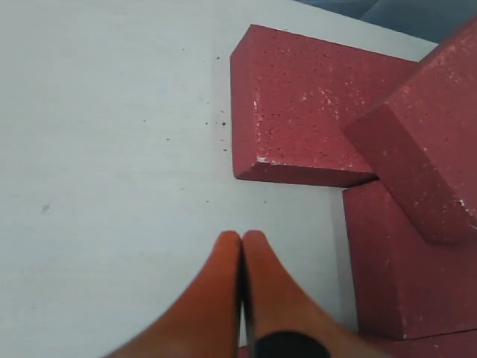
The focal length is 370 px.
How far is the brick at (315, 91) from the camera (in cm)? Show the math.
Real size ≈ 12.4 cm
Edges: (295, 182), (327, 41)
Size in pixels = √((327 - 295)² + (182 - 41)²) = 145 px
Depth = focal length × real size / size in pixels = 370 × 12.4 / 145 = 31.6 cm
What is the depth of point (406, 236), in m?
0.29
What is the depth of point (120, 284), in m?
0.24
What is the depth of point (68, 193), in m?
0.25
